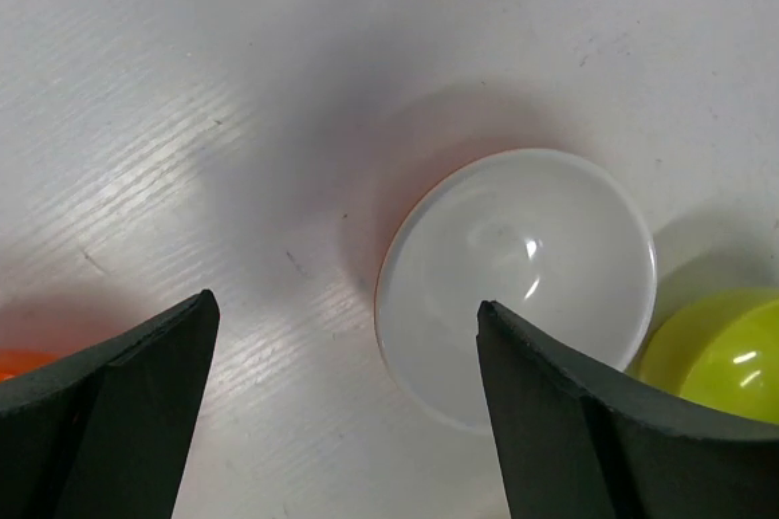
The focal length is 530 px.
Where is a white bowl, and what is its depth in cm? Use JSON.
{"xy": [534, 231], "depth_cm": 25.3}
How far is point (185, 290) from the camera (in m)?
0.230
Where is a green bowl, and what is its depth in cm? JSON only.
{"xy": [697, 361], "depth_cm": 22.3}
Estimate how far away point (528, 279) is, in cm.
25.9
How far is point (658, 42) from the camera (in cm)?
24.0
